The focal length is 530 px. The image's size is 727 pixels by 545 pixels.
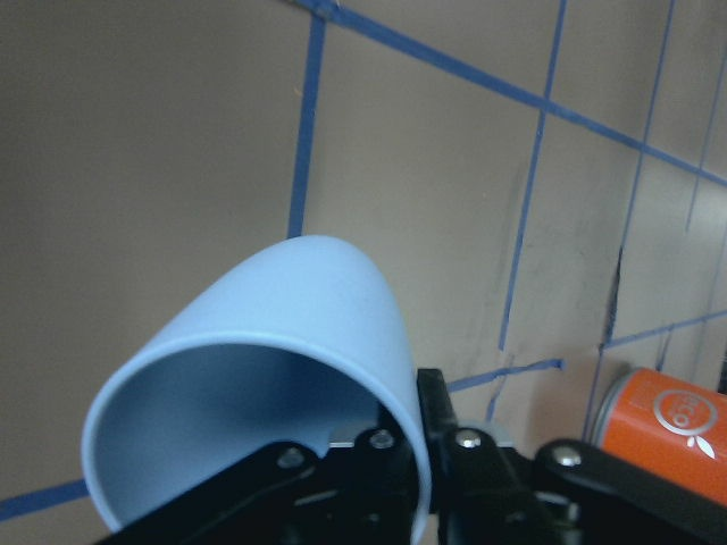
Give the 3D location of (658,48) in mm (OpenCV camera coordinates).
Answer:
(309, -241, 573)

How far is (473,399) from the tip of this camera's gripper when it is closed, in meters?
0.332

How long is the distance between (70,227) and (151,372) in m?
0.111

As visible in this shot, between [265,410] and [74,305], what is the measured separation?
106mm

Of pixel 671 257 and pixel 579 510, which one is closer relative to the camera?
pixel 579 510

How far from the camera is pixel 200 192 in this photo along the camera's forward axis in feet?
0.837

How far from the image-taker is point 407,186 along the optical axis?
35.2cm

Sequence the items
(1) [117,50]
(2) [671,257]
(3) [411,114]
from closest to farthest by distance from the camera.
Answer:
(1) [117,50], (3) [411,114], (2) [671,257]

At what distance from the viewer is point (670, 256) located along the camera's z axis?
0.760 meters

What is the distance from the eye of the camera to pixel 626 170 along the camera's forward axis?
0.590m

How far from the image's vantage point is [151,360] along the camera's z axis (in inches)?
4.59

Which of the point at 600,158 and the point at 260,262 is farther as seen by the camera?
the point at 600,158

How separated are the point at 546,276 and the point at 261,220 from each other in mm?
328

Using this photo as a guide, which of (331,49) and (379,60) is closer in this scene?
(331,49)

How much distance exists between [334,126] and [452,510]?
0.788ft

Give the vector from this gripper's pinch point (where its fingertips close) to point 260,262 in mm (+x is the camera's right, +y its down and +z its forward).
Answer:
(-45, -41, 2)

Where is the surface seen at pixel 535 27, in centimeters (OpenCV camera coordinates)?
(12.6, -18.8, 41.1)

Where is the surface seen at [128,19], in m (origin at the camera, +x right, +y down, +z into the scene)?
(-0.100, -0.103, 0.217)

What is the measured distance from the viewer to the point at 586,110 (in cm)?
49.7

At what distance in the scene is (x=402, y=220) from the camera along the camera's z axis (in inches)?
14.05

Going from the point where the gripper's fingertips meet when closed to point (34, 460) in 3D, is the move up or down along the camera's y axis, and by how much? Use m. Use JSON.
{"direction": "down", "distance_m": 0.045}

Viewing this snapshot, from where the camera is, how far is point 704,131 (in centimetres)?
74.0

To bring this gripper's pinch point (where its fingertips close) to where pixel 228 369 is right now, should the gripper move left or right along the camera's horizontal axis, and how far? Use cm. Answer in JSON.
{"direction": "left", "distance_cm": 6.0}

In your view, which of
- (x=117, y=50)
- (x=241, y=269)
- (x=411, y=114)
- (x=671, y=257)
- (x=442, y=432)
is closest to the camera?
(x=442, y=432)

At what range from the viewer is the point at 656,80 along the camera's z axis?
0.588 m

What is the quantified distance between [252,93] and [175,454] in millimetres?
180

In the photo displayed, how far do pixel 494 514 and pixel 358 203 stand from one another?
10.17 inches
